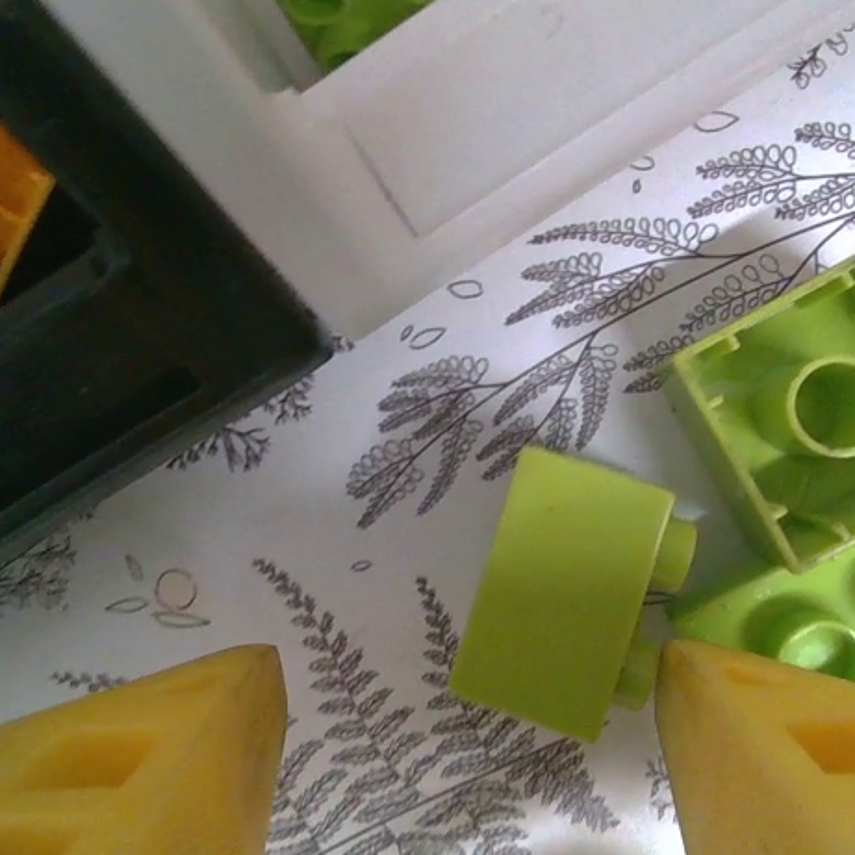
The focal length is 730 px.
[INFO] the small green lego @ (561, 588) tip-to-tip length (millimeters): 32
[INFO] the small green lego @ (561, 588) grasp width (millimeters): 19
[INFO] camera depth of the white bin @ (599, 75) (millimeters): 82
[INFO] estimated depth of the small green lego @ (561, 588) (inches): 3.4
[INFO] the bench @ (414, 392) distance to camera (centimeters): 12.0
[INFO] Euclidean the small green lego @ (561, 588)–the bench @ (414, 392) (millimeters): 47
